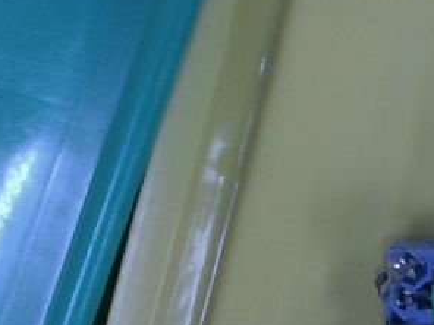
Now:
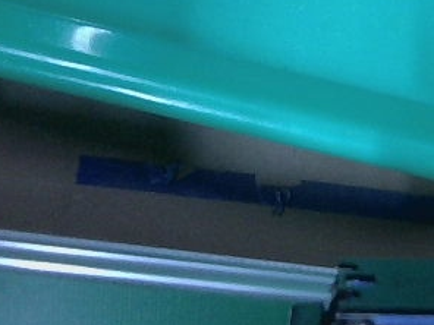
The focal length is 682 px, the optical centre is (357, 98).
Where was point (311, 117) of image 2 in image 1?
out of view
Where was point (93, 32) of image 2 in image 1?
out of view
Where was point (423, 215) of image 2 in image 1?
out of view
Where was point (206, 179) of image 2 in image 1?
out of view
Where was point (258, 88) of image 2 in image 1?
out of view
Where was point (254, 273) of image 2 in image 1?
out of view
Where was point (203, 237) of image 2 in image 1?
out of view
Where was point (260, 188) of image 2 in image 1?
out of view
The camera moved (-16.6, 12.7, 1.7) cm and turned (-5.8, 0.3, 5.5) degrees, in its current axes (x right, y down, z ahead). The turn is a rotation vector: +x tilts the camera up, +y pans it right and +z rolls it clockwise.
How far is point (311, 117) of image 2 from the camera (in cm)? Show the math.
Match in image 1: out of view, so can't triangulate
Estimated depth: about 20.3 cm
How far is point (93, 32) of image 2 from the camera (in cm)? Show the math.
Match in image 1: out of view, so can't triangulate
Estimated depth: about 21.8 cm
